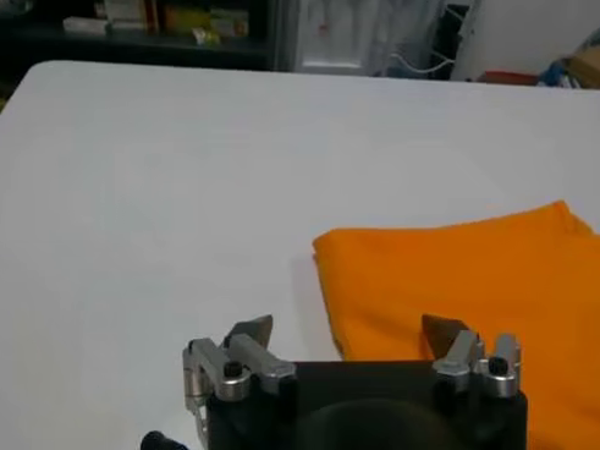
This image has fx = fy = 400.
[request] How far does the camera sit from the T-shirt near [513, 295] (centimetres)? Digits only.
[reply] 29.2
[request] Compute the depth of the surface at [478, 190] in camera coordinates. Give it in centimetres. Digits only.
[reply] 41.0
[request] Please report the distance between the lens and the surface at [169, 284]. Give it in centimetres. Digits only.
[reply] 28.2
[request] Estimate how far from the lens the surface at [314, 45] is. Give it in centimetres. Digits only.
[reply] 150.4
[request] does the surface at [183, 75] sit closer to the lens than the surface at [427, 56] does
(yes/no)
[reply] yes
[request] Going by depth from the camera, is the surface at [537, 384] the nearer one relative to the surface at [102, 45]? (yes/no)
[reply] yes
